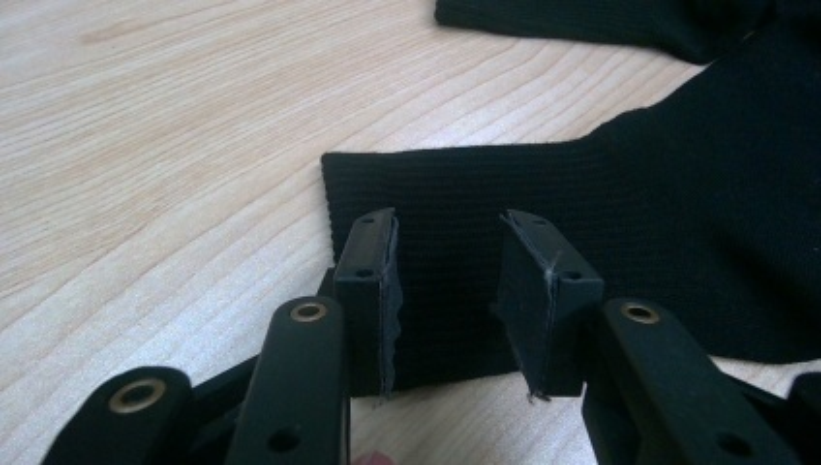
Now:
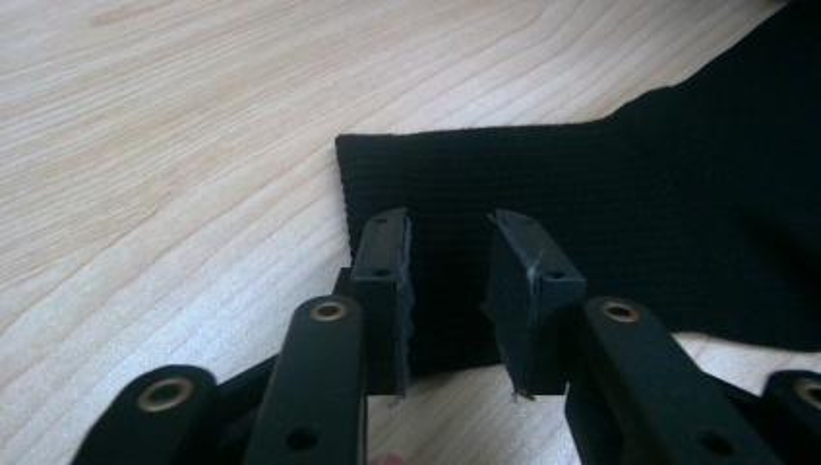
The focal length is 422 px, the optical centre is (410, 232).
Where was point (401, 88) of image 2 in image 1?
[386, 107]
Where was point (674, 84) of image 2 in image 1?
[649, 105]
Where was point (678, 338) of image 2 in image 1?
hidden
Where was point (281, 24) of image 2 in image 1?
[270, 44]
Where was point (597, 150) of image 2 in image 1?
[574, 169]
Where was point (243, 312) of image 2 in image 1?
[227, 328]
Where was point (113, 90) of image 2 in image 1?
[102, 107]
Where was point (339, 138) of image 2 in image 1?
[325, 156]
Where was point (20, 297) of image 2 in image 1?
[2, 313]
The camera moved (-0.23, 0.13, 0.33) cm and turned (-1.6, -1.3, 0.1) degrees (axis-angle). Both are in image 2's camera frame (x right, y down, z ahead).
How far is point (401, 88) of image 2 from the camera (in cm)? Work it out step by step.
Same point in image 1: (386, 107)
Lens distortion: small
Without the rotation = (386, 107) rotated by (1.6, 1.3, -0.1) degrees = (395, 94)
Parallax in x = 395 - 401 = -6 px, too small to triangulate
Depth ≈ 15.2 cm
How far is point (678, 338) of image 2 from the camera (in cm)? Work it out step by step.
Same point in image 1: hidden, so can't triangulate
Depth ≈ 11.1 cm
